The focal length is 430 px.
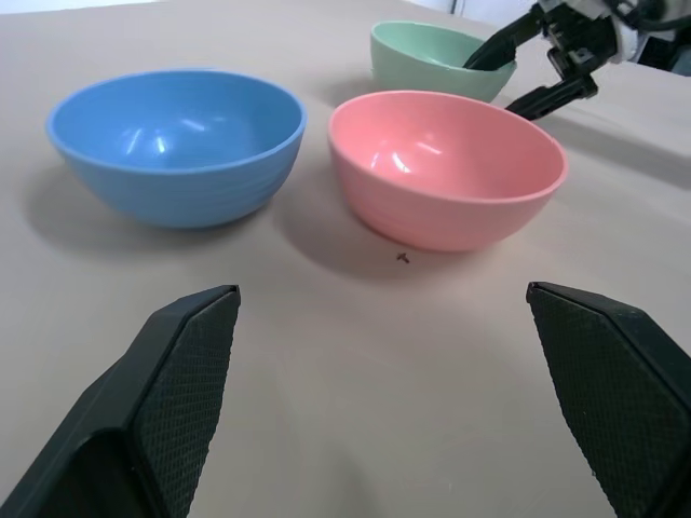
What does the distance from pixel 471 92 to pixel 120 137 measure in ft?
0.880

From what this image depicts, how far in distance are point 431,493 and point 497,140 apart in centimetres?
21.9

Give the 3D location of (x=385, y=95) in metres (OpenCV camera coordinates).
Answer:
(0.026, -0.107, 0.275)

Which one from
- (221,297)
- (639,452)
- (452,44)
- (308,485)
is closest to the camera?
(639,452)

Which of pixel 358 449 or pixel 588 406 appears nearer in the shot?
pixel 588 406

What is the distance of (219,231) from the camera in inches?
9.61

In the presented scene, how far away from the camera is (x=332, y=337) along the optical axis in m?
0.193

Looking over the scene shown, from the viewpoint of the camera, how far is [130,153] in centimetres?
25.8

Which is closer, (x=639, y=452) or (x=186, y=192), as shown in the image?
(x=639, y=452)

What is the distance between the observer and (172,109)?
10.94 inches

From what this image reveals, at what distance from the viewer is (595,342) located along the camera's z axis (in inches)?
3.00

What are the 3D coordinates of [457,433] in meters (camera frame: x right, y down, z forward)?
(0.042, 0.065, 0.159)

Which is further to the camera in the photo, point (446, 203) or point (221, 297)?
point (446, 203)

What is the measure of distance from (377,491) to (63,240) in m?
0.201

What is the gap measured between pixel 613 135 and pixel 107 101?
0.453 metres

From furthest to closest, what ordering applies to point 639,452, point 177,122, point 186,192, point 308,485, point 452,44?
point 452,44 → point 177,122 → point 186,192 → point 308,485 → point 639,452

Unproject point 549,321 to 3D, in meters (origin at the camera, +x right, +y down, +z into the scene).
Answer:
(0.045, 0.013, 0.093)

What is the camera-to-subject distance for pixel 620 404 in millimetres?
69

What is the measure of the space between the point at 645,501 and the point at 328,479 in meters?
0.102

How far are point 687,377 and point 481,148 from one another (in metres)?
0.244

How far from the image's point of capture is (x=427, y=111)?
0.288 meters

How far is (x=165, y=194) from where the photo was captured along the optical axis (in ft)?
0.635

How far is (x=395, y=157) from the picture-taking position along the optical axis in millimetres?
288
